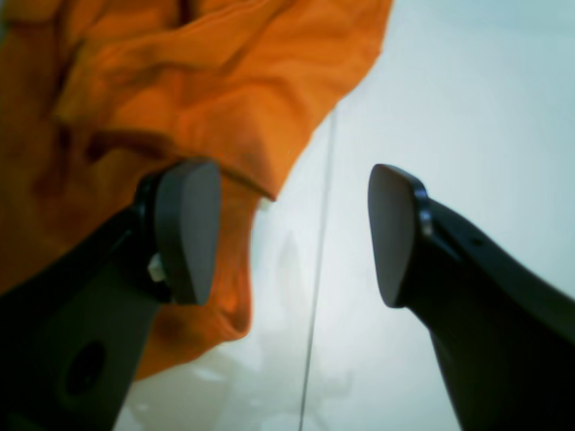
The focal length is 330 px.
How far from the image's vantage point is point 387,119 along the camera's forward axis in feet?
0.726

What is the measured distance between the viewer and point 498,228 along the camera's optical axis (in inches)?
9.54

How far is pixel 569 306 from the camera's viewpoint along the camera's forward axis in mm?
54

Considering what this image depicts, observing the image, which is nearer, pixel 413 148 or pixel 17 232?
pixel 17 232

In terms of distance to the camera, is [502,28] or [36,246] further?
[502,28]

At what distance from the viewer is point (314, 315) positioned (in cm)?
20.8

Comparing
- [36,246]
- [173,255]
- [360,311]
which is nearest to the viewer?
[173,255]

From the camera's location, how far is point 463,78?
9.27 inches

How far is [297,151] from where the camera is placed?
20.4 cm

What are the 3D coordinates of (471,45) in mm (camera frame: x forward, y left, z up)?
(238, -134, 125)

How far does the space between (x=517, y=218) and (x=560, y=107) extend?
0.323ft

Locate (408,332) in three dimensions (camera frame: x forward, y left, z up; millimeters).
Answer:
(224, -83, -80)

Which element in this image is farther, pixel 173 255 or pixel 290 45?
pixel 290 45

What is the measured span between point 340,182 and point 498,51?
0.163 meters

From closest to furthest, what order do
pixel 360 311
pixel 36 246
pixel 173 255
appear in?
pixel 173 255 < pixel 36 246 < pixel 360 311

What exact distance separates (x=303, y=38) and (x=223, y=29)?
1.96 inches

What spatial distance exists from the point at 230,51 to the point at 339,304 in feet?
0.558

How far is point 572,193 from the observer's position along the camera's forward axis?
0.259 metres

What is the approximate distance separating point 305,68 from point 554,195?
0.219m

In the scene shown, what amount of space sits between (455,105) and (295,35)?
0.124 meters

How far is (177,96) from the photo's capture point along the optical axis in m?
0.189

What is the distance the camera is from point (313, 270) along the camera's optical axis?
8.21 inches

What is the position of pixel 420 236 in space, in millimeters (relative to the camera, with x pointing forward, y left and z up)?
(75, -31, -5)
